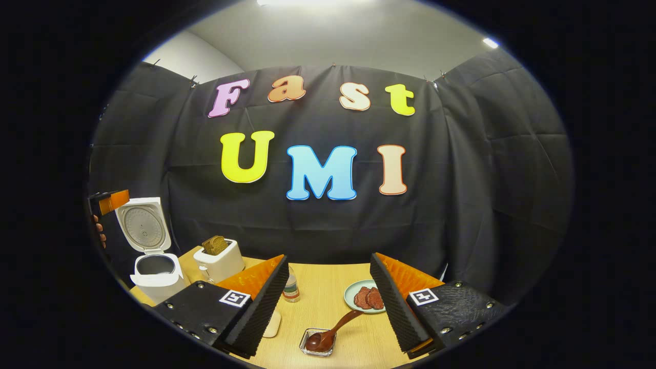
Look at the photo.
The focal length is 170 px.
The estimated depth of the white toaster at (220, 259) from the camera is 45.9 centimeters.
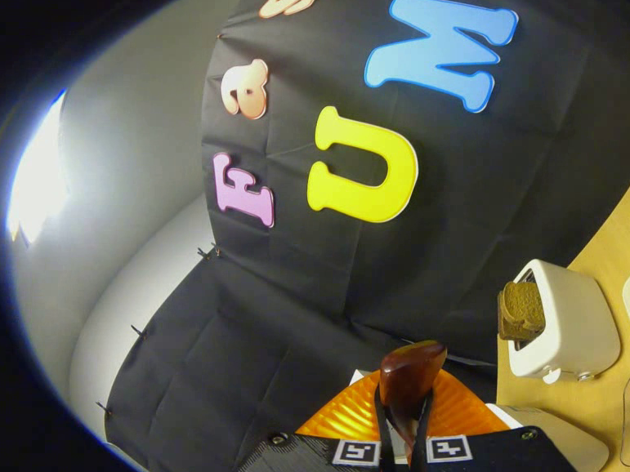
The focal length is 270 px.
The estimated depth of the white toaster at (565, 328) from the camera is 20.9 centimeters.
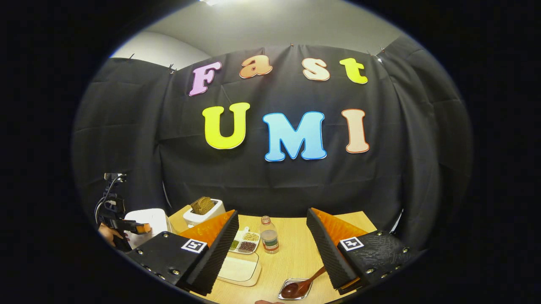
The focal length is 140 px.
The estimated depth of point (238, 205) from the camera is 83.1 centimeters.
